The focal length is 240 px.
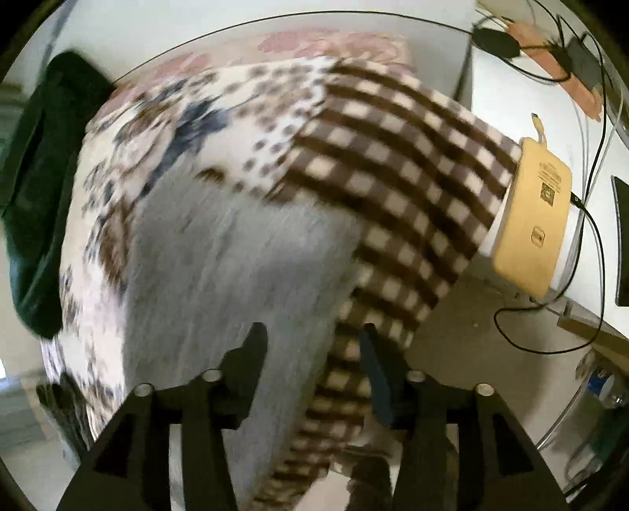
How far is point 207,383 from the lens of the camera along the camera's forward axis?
0.219 feet

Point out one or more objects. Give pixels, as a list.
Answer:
- pants [220, 276]

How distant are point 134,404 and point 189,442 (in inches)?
1.03

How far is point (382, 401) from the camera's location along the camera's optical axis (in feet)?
0.23

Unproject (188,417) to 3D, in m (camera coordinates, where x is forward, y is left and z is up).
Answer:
(0.051, 0.036, -0.044)

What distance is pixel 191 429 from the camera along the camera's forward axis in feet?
0.15

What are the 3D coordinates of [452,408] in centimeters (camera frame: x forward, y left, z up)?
(5.7, -4.5, -4.6)

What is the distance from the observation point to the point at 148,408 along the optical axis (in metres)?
0.05

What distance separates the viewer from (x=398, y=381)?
0.07 meters

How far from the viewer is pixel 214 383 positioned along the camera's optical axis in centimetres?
6.7

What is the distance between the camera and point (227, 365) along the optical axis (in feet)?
0.26

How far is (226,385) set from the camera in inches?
2.71
